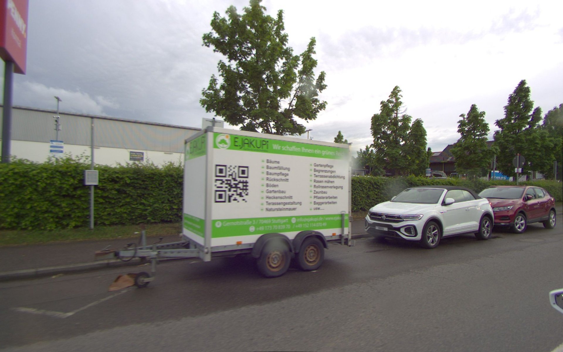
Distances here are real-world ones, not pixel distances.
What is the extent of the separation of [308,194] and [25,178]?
6694 millimetres

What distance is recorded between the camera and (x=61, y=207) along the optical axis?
7241 millimetres

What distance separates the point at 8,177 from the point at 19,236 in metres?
1.35

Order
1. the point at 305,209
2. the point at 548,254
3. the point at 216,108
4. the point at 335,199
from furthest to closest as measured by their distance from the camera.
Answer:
the point at 216,108 → the point at 548,254 → the point at 335,199 → the point at 305,209

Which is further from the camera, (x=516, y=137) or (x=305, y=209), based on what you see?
(x=516, y=137)

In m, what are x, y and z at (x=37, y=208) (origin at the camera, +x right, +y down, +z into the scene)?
(-5.94, 0.70, 6.97)

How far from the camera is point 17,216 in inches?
270

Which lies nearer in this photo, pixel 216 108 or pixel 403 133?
pixel 216 108

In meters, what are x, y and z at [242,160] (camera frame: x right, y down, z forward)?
(-0.67, -0.28, 4.68)

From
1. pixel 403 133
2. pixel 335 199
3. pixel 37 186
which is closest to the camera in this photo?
pixel 335 199

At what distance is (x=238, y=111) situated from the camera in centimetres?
1046

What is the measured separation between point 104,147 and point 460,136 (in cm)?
3952

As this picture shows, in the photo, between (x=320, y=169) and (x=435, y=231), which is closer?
(x=320, y=169)

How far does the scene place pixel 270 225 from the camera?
4.91 metres

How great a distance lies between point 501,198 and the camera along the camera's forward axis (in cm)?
998

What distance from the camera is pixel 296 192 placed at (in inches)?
206

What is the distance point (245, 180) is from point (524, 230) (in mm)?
10145

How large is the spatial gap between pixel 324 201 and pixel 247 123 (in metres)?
6.68

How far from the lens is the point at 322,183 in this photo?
555 centimetres

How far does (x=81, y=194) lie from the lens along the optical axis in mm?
7440

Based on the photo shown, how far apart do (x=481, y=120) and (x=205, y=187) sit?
18057mm

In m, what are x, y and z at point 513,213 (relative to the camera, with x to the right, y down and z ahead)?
(7.60, 1.12, 9.57)

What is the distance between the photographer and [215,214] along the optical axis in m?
4.40
